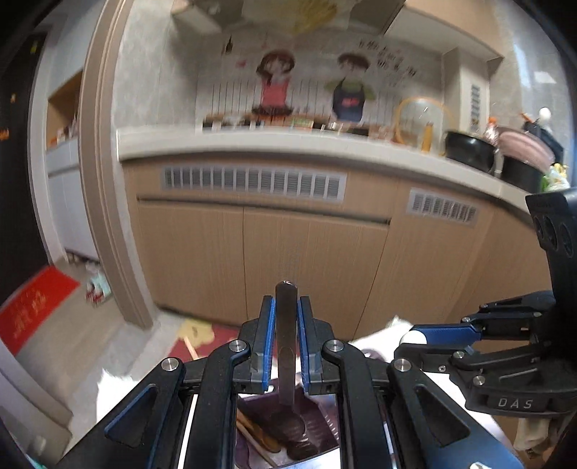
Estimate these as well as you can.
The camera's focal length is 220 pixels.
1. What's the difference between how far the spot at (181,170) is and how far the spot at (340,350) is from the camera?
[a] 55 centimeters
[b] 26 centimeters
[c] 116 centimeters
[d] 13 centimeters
[a]
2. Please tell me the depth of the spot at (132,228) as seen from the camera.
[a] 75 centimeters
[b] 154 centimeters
[a]
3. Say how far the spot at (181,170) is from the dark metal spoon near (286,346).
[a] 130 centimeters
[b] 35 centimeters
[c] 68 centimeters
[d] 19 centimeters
[c]
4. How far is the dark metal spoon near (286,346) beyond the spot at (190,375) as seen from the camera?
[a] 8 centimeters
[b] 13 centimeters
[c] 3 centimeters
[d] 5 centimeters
[d]
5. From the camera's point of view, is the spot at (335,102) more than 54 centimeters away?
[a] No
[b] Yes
[b]
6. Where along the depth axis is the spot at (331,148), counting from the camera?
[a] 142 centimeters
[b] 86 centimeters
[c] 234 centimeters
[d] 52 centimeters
[d]
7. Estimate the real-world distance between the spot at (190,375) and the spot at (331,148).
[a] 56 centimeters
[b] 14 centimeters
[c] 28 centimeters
[a]
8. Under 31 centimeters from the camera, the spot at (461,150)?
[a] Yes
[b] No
[b]
